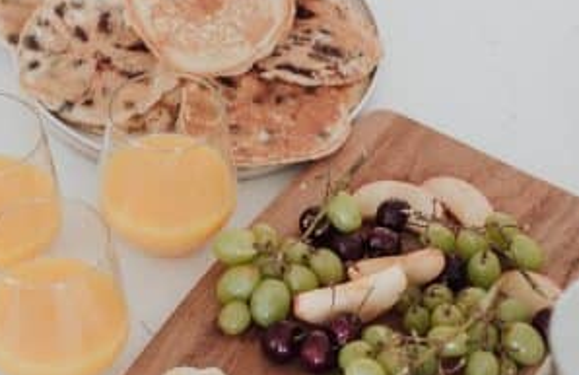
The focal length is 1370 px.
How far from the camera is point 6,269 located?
1.01 metres

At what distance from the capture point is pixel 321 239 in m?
1.13

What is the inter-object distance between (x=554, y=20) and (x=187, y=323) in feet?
1.85

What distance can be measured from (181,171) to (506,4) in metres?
0.48

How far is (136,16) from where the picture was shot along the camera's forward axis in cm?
127

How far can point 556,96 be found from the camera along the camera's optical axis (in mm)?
1334

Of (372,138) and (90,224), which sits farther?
(372,138)

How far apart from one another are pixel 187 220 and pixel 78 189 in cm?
14

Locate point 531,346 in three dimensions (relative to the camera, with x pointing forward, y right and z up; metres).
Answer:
(1.03, 0.18, -0.12)

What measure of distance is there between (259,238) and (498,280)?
0.63 ft

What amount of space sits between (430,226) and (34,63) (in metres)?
0.40

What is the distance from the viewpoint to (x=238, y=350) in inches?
41.7

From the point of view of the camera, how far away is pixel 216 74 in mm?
1257

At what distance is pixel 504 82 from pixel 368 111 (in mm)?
150

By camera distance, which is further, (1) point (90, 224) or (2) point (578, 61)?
(2) point (578, 61)

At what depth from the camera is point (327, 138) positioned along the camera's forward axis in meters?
1.22

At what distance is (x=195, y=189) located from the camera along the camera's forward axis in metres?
1.12

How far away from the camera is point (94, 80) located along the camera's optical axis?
125 centimetres

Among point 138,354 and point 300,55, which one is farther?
point 300,55

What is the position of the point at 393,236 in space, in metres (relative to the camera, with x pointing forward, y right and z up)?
(1.11, 0.08, -0.04)

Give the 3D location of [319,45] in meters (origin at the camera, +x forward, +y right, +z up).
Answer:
(1.31, 0.03, 0.14)
